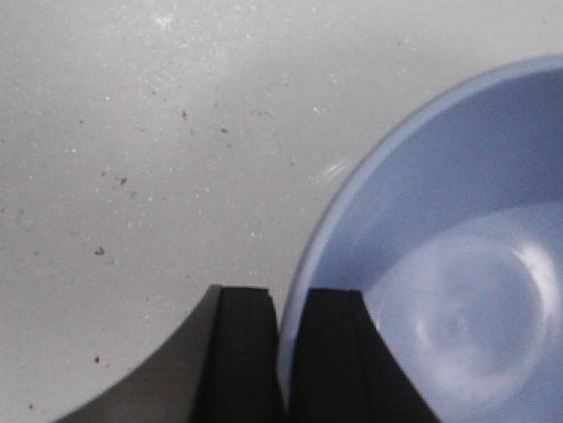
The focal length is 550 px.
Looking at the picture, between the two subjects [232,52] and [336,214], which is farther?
[232,52]

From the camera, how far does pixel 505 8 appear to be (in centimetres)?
17.5

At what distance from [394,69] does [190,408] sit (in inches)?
5.16

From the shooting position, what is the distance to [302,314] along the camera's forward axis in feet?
0.35

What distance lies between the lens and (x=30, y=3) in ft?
0.55

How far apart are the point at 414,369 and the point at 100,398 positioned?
0.11 metres

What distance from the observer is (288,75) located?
172 mm

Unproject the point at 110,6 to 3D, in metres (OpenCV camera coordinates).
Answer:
(-0.052, -0.063, 0.170)

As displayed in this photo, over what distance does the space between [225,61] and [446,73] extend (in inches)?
2.75

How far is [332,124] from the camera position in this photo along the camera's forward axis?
17.3 centimetres

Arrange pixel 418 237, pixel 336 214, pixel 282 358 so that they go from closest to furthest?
pixel 282 358 < pixel 336 214 < pixel 418 237

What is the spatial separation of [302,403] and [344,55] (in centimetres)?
12.1

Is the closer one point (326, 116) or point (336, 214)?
point (336, 214)

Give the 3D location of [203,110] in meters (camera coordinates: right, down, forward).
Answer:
(-0.024, -0.031, 0.171)

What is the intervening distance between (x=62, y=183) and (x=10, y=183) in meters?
0.01

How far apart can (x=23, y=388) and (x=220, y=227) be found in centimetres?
7.6

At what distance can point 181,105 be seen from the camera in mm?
171

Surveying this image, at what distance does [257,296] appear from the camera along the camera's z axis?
113mm

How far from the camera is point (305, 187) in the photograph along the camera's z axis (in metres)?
0.17

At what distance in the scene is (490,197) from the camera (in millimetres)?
155

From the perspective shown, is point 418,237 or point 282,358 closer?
point 282,358

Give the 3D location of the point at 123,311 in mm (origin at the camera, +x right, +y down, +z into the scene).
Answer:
(-48, 30, 170)

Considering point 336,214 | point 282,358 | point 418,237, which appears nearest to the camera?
point 282,358
